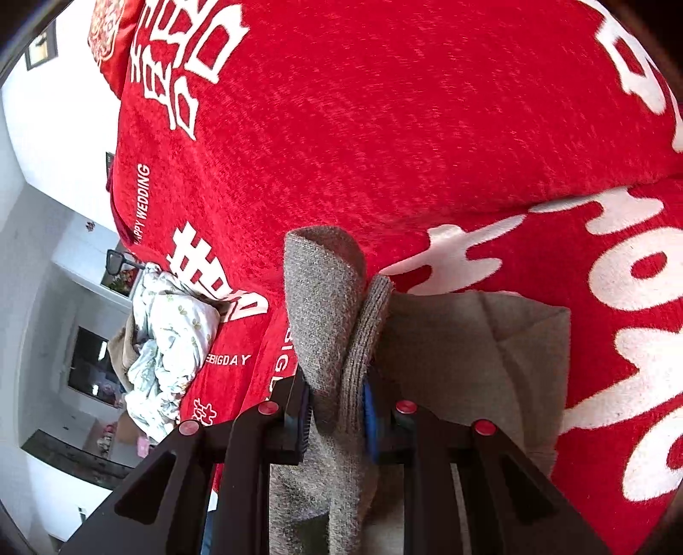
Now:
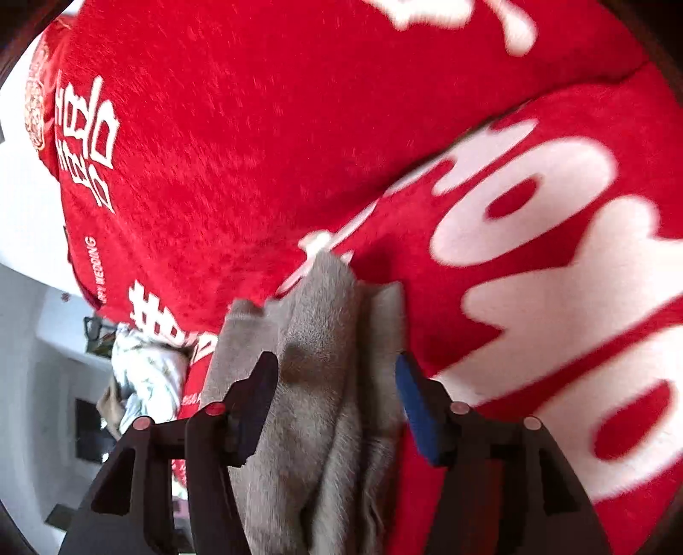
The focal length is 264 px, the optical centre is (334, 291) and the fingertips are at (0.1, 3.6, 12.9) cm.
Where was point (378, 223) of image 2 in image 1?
[529, 240]
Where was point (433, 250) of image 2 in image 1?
[590, 285]
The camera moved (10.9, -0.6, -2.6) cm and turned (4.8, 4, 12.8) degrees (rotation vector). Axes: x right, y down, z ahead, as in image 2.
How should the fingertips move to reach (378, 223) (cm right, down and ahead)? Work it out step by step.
In image 1: (529, 240)
Lens distortion: too large to triangulate
Depth by eye ≈ 22.7 cm
Right of the camera ≈ 3.9 cm
Down from the camera ≈ -6.1 cm
Offset = (right, down, depth) - fingertips = (3.9, -6.1, 22.7) - (0.1, 3.6, 12.9) = (3.8, -9.7, 9.8) cm
Would the fingertips close on that exact spot? no
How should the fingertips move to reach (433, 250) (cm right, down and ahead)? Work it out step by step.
In image 1: (590, 285)
Lens distortion: too large to triangulate
Depth by eye ≈ 16.4 cm
Right of the camera ≈ 6.5 cm
Down from the camera ≈ -2.7 cm
Offset = (right, down, depth) - fingertips = (6.5, -2.7, 16.4) - (0.1, 3.6, 12.9) = (6.4, -6.3, 3.5) cm
Would the fingertips close on that exact spot? no
